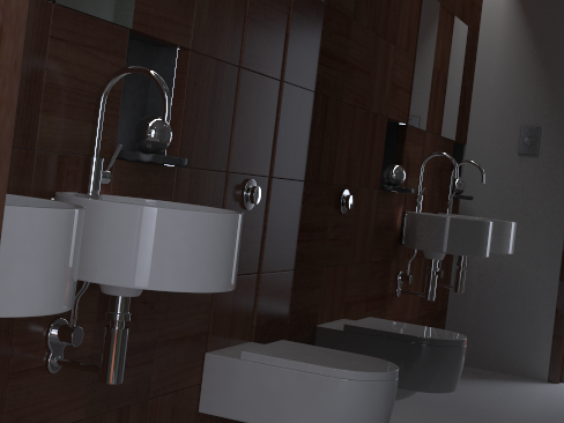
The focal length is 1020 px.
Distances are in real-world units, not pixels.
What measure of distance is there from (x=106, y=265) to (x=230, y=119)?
3.52 ft

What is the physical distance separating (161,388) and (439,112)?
52.5 inches

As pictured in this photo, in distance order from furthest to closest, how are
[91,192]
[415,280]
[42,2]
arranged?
[415,280], [91,192], [42,2]

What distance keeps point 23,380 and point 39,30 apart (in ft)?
2.50

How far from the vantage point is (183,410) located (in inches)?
118

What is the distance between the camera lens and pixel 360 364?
303 cm

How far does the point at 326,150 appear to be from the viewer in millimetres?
3599

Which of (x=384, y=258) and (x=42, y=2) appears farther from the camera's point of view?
(x=384, y=258)

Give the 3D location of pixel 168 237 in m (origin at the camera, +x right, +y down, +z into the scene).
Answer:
(-0.23, 0.05, 2.06)

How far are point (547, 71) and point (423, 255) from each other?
73cm

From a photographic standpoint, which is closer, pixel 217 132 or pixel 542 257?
pixel 217 132

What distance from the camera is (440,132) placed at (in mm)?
3442

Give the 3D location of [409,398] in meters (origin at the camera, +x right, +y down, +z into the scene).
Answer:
(0.43, 0.63, 3.47)

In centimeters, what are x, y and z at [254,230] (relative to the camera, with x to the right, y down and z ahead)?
(-9, 6, 329)

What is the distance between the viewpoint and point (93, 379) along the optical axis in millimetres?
2520

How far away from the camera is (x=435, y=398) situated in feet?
11.3

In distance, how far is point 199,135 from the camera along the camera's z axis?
2.87 metres

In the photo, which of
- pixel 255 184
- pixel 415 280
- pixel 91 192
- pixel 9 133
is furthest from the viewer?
pixel 415 280

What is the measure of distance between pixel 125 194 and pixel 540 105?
1.48 m

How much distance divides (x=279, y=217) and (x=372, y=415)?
0.80 metres

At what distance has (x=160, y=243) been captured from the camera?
206 centimetres

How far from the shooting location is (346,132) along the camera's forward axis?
3572 mm

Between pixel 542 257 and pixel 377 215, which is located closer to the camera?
pixel 542 257
